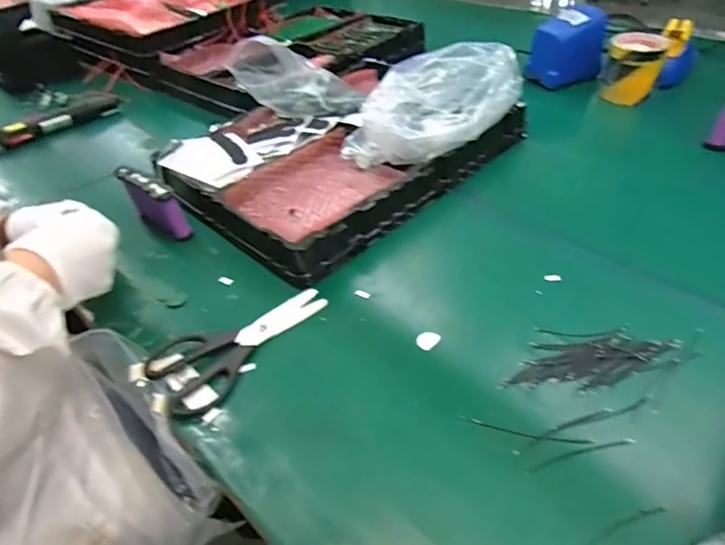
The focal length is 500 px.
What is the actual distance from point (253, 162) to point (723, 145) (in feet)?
2.332

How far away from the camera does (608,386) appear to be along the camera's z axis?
0.466 m

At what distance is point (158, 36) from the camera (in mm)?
1122

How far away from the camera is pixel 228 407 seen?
471 millimetres

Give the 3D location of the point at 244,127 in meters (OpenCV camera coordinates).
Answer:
(-0.200, -0.244, 0.850)

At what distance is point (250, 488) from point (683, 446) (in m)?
0.360

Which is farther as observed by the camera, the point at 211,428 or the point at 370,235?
the point at 370,235

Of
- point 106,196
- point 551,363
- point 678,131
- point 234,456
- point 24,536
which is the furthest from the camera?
point 678,131

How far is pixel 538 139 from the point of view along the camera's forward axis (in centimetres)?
104.9

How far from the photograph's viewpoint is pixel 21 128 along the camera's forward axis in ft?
3.104

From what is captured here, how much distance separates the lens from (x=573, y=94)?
1.002 meters

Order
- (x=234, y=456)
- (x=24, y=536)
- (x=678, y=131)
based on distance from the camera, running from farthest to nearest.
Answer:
(x=678, y=131), (x=24, y=536), (x=234, y=456)

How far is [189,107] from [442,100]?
2.195 feet

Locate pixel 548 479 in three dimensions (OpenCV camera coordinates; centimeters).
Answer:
(14.9, 16.6, 40.3)

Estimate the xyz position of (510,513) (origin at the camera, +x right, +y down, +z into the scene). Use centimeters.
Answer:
(11.4, 18.6, 38.9)

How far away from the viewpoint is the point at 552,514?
1.259 feet

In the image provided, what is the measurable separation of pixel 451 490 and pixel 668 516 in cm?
15.9

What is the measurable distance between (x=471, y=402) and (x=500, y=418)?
2.9cm

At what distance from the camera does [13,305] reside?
415 millimetres

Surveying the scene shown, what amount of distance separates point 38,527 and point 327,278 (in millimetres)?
414

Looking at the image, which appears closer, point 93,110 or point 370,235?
point 370,235

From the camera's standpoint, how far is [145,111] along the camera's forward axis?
1077mm

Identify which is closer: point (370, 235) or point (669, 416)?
point (669, 416)
